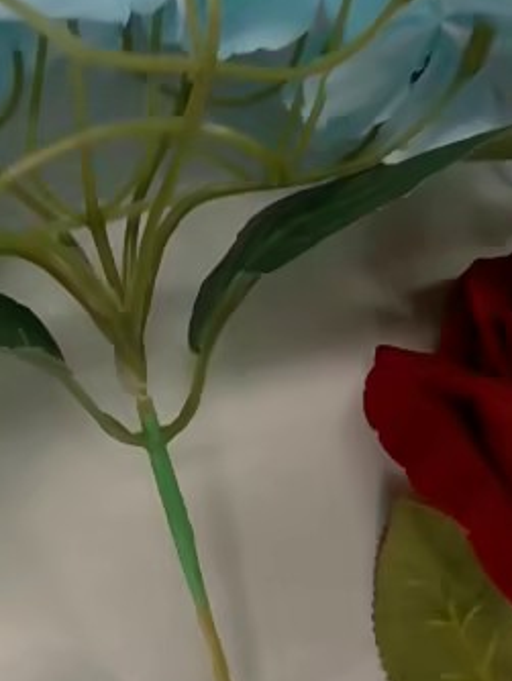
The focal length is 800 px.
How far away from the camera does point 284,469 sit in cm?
18.4

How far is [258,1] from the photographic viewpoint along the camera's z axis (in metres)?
0.115

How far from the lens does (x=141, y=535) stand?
17.5 cm

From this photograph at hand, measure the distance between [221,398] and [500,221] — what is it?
8.0 cm

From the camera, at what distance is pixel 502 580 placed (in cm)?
14.8

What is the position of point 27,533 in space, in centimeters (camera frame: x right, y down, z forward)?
(-4.9, 4.1, 16.7)

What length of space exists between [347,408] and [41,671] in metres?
0.091

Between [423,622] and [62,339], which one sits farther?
[423,622]

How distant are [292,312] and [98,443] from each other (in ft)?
0.170

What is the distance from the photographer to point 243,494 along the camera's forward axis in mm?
181

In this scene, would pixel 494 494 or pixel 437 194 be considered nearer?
pixel 494 494

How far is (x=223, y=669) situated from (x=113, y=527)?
4.4 cm

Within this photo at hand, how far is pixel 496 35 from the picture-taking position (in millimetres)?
125

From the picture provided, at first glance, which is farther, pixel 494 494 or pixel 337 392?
pixel 337 392

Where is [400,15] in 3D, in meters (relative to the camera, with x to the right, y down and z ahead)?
(0.020, -0.045, 0.115)

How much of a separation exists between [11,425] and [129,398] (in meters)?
0.025

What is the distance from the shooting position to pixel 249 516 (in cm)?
18.2

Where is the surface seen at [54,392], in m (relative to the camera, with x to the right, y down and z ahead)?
(-0.043, 0.011, 0.166)

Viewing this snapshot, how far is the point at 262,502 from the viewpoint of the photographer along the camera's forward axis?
0.183m

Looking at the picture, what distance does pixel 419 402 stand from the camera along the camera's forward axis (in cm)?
15.9

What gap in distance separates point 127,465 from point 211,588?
35 mm
